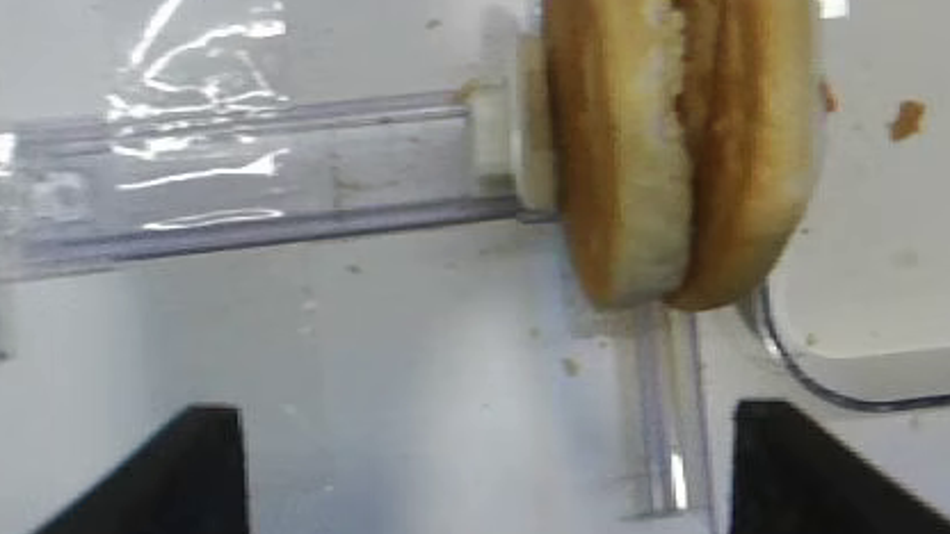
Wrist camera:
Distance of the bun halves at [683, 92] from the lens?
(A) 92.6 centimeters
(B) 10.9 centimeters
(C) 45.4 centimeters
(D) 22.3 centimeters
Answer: D
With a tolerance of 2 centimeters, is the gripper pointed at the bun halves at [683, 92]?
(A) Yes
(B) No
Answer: B
